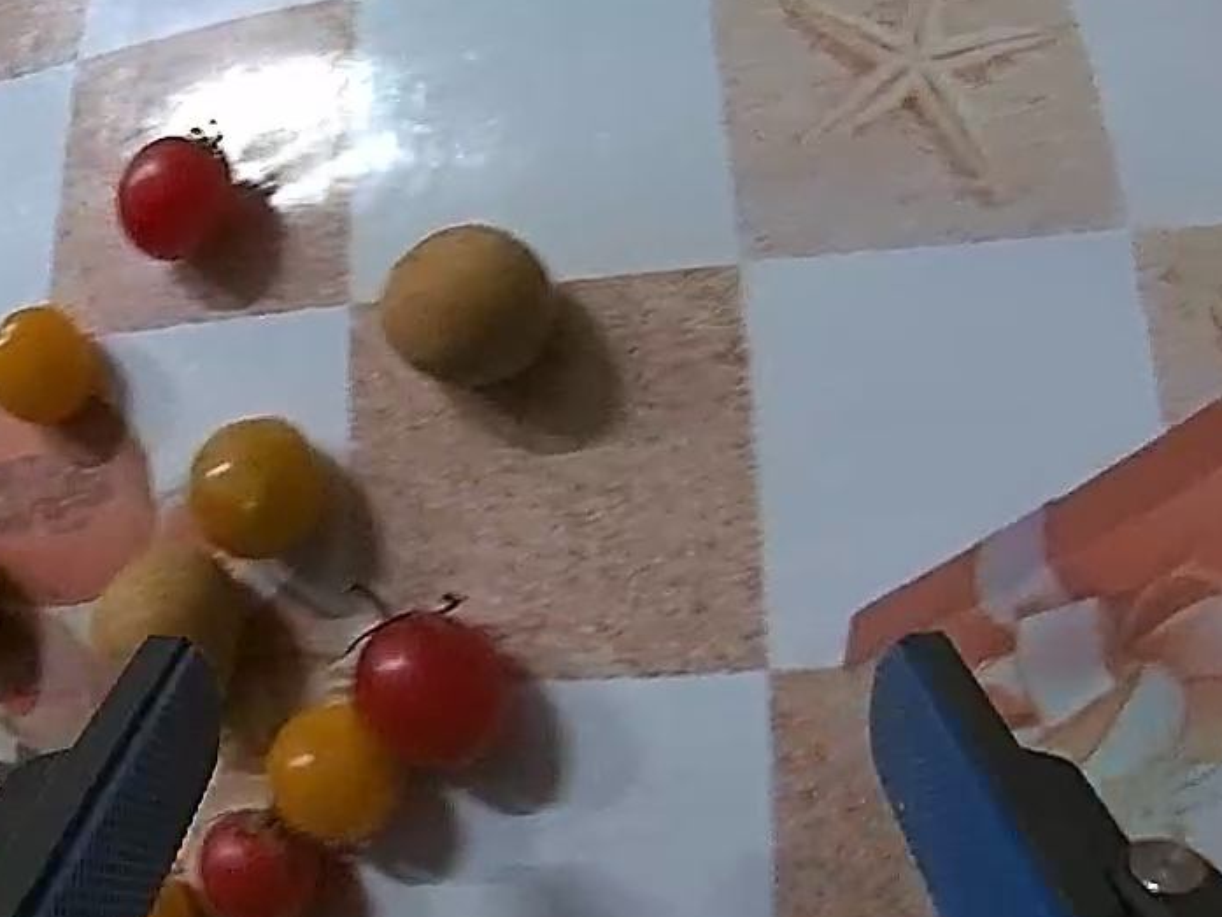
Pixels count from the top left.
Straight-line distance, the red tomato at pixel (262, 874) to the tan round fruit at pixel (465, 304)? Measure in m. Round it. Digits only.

0.09

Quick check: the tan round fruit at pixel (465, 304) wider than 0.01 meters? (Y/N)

Y

